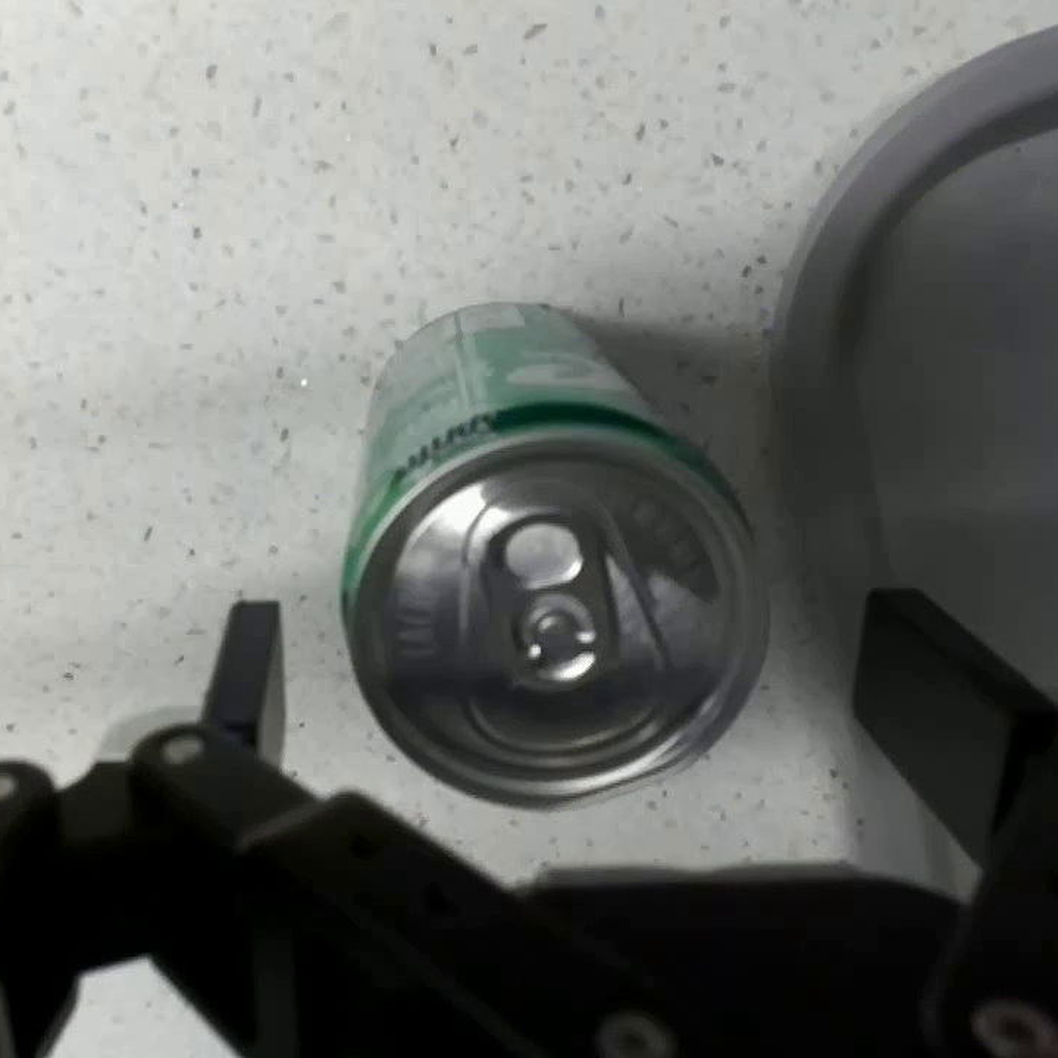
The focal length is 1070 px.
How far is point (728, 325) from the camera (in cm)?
22.8
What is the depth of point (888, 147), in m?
0.199
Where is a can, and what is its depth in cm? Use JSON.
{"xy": [553, 592], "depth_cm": 13.7}
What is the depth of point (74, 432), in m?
0.239
